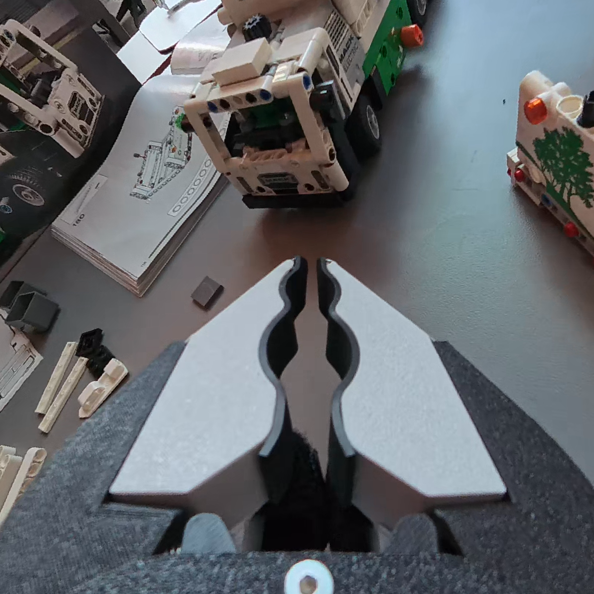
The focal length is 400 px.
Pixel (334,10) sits 19 centimeters from the camera.
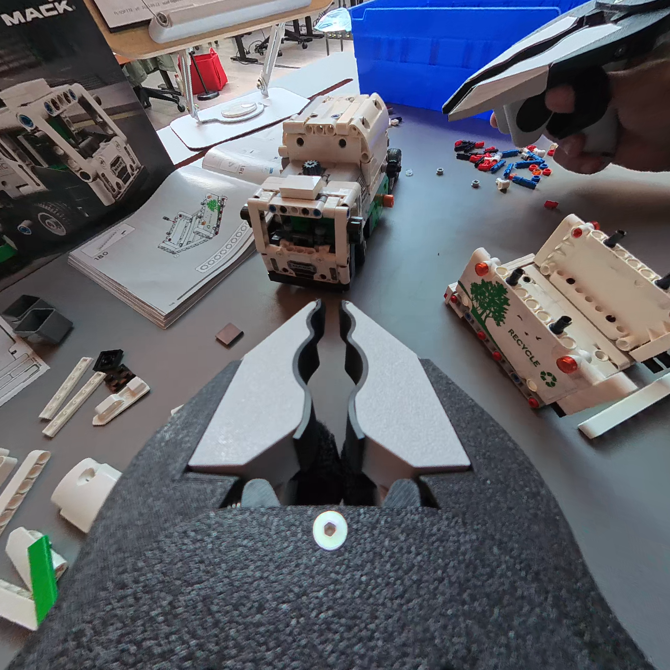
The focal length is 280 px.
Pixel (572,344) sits 13 centimeters from the camera.
